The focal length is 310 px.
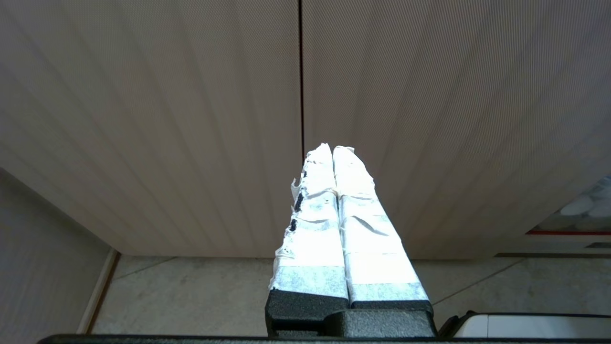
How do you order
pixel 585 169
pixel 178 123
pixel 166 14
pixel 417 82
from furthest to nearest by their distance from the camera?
pixel 585 169 > pixel 178 123 > pixel 417 82 > pixel 166 14

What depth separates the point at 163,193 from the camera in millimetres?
476

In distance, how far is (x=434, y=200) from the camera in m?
0.483

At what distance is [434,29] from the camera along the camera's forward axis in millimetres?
251

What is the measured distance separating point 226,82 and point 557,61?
301mm

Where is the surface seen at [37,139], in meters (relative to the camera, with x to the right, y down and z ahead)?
(-0.329, -0.044, 0.376)

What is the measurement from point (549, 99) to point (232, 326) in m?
0.684

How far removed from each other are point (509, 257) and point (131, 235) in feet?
2.843

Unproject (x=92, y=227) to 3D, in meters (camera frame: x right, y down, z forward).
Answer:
(-0.414, 0.101, 0.596)

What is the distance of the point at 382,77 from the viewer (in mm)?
291

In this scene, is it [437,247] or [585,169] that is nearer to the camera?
[585,169]

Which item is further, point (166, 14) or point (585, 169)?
point (585, 169)

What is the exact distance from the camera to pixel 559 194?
0.468 meters

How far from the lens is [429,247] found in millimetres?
652

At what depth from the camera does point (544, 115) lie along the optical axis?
13.02 inches

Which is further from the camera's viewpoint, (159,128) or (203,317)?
(203,317)

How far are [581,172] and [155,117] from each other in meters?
0.547

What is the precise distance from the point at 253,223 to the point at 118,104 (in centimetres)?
30.1

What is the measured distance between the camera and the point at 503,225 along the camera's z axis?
1.835ft

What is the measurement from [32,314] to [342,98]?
0.651 meters

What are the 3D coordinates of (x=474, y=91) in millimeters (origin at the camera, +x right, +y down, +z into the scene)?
(163, -83, 303)

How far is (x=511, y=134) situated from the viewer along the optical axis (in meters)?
0.357

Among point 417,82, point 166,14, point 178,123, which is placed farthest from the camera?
point 178,123
